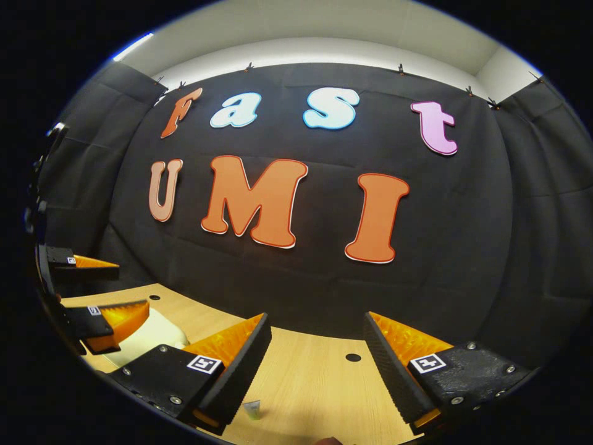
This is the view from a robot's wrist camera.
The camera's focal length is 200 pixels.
<question>Which is the far one, the point at (294, 284) or the point at (188, 99)?</question>
<answer>Depth comparison of the point at (294, 284) and the point at (188, 99): the farther is the point at (188, 99).</answer>
<question>Camera distance of the point at (278, 319)?</question>
<answer>The photo places the point at (278, 319) at a depth of 643 mm.</answer>
<question>What distance is the point at (360, 167) from the camera at?</question>
<answer>The camera is separated from the point at (360, 167) by 551 mm.</answer>
<question>Compute the norm of the vector from the point at (428, 125) to the point at (294, 284).</question>
<answer>A string stretched from the point at (428, 125) to the point at (294, 284) would measure 768 mm.</answer>
